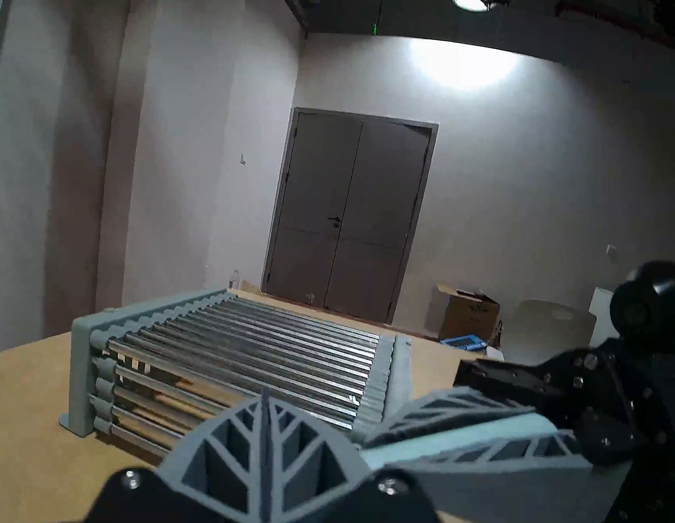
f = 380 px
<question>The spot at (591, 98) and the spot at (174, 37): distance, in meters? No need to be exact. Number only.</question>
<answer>3.9</answer>
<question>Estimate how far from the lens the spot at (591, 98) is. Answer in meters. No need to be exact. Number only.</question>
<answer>3.7</answer>
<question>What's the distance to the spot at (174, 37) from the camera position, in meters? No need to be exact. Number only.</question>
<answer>1.8</answer>
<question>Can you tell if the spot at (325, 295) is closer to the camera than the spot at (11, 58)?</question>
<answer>No</answer>
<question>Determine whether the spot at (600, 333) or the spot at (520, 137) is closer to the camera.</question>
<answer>spot at (600, 333)</answer>
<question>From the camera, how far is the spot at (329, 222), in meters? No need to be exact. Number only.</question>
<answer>4.2</answer>
